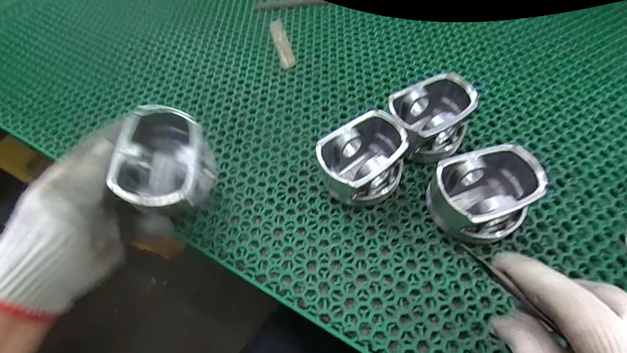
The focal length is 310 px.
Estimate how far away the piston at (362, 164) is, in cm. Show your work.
Endpoints: (368, 111), (368, 206)
Physical size ≈ 8.6 cm
Apparent size = 206 − 111 = 95 px
Depth = focal length × physical size ÷ apparent size = 310 × 8.6 ÷ 95 = 28.1 cm
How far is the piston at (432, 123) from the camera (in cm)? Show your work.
Endpoints: (398, 121), (476, 90)
Physical size ≈ 8.2 cm
Apparent size = √((476 − 398)² + (121 − 90)²) = 84 px
Depth = focal length × physical size ÷ apparent size = 310 × 8.2 ÷ 84 = 30.3 cm
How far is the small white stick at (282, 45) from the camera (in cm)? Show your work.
Endpoints: (274, 20), (290, 68)
Physical size ≈ 6.7 cm
Apparent size = √((290 − 274)² + (68 − 20)²) = 51 px
Depth = focal length × physical size ÷ apparent size = 310 × 6.7 ÷ 51 = 40.7 cm
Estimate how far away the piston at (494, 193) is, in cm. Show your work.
Endpoints: (425, 193), (546, 193)
Physical size ≈ 9.9 cm
Apparent size = 546 − 425 = 121 px
Depth = focal length × physical size ÷ apparent size = 310 × 9.9 ÷ 121 = 25.4 cm
